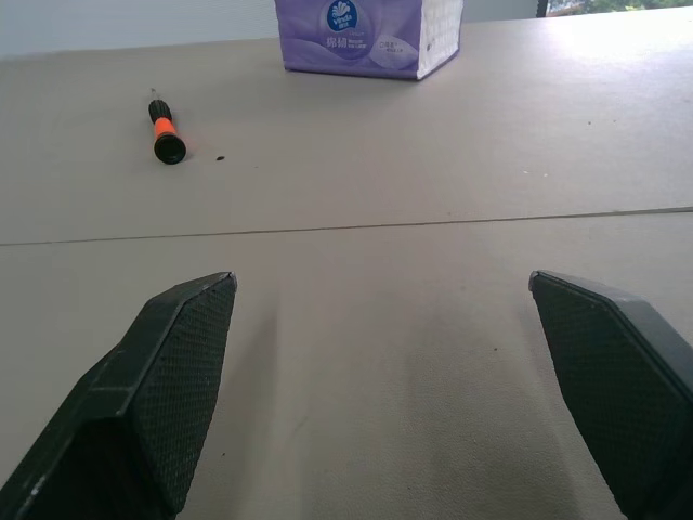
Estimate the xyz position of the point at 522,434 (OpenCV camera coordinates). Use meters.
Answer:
(0.041, 0.040, 0.098)

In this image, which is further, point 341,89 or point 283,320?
point 341,89

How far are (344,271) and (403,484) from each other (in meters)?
0.074

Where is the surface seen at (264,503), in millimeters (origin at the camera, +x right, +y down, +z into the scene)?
(-18, 52, 91)

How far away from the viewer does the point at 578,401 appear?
0.081 m

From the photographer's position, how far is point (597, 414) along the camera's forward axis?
76mm

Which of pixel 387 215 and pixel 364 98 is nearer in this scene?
pixel 387 215

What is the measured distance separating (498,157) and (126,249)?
0.581 feet

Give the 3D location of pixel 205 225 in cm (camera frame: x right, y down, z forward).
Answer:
(-6.0, -1.5, 18.1)

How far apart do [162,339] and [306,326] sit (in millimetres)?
66

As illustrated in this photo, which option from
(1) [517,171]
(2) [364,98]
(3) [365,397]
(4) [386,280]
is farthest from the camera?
(2) [364,98]

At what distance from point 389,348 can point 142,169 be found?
18.7 cm

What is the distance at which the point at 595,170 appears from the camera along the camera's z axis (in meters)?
0.197

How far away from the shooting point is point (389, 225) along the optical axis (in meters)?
0.170

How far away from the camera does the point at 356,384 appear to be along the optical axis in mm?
113

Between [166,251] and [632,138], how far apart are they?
9.37 inches

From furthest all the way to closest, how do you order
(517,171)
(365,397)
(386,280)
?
(517,171) → (386,280) → (365,397)

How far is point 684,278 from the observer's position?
13.6cm

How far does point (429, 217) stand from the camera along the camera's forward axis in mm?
173

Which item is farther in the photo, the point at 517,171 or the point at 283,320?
the point at 517,171

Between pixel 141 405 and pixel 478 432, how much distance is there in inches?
2.95

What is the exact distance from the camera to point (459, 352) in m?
0.118

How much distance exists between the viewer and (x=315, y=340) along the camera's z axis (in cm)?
12.5
